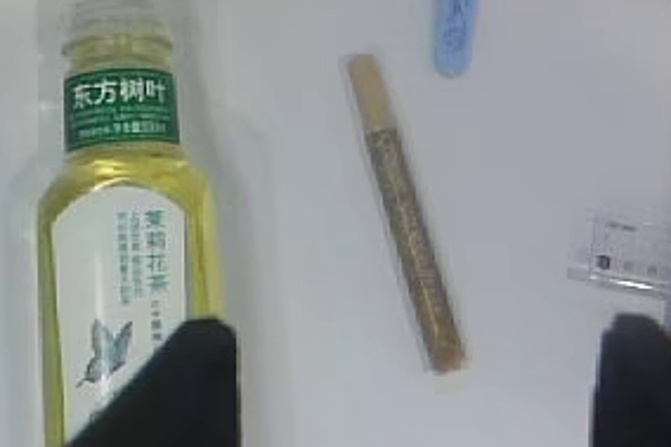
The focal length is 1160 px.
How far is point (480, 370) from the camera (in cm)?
45.7
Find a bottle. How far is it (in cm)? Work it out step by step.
Location: (126, 211)
Endpoints: (40, 223), (214, 218)
Size in the image = √((214 − 40)² + (223 − 218)²) = 174 px
Actual size ≈ 5.9 cm
Depth = focal length × actual size / size in the image = 1160 × 5.9 / 174 = 39.3 cm
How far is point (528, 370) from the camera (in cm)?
45.9
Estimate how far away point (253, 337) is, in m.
0.449
